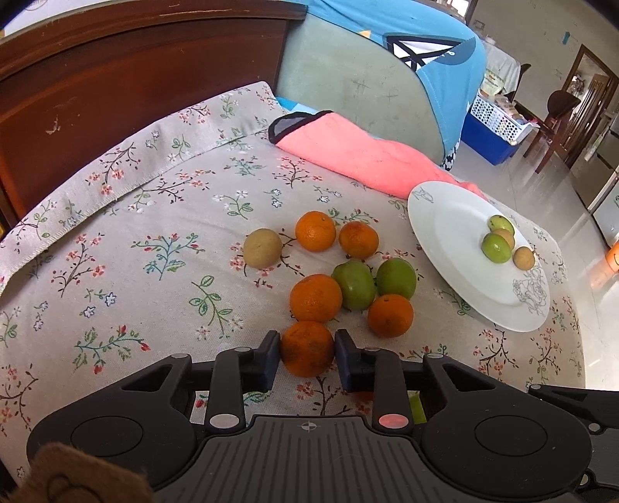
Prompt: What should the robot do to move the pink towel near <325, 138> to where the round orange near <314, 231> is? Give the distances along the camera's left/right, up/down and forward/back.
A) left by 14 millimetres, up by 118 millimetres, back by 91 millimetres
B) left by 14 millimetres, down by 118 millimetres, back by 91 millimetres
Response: B) left by 14 millimetres, down by 118 millimetres, back by 91 millimetres

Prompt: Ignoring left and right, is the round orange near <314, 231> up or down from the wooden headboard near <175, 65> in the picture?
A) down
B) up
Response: A) down

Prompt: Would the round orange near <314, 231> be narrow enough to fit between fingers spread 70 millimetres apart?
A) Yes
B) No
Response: A) Yes

